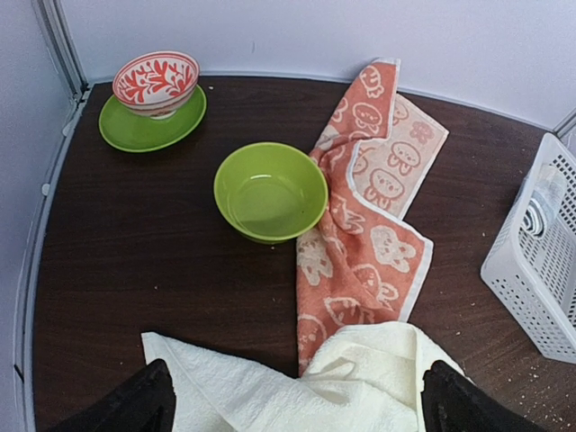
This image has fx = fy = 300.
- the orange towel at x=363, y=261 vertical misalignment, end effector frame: down by 0.081 m
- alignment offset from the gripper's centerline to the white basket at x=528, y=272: right by 0.245 m, down by 0.064 m
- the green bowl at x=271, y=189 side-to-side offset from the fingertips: left by 0.031 m
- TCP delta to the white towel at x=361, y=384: right by 0.059 m, down by 0.153 m, forward by 0.106 m
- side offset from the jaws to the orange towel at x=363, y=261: right by 0.070 m
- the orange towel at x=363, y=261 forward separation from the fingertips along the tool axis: 0.213 m
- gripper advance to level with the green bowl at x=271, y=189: 0.260 m
